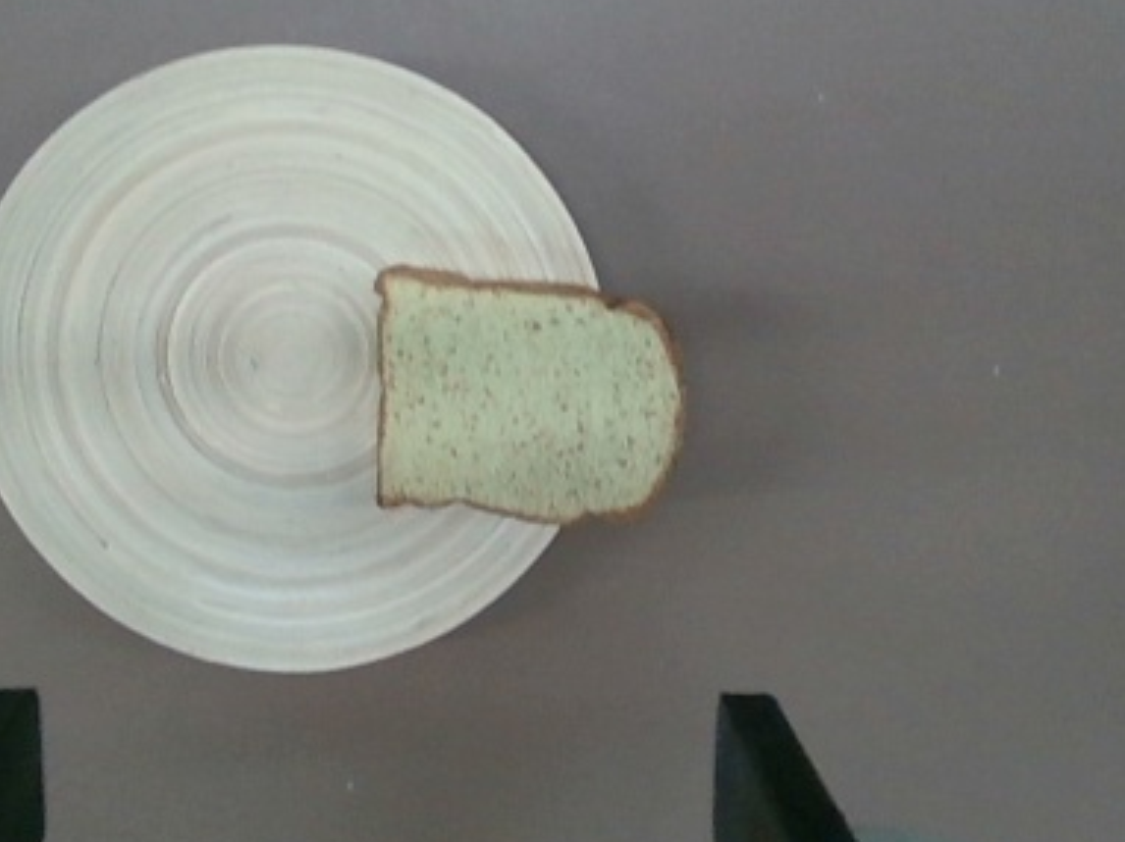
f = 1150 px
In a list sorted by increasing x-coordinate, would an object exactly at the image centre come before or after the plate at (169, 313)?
after

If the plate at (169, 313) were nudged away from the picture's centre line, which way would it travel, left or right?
left

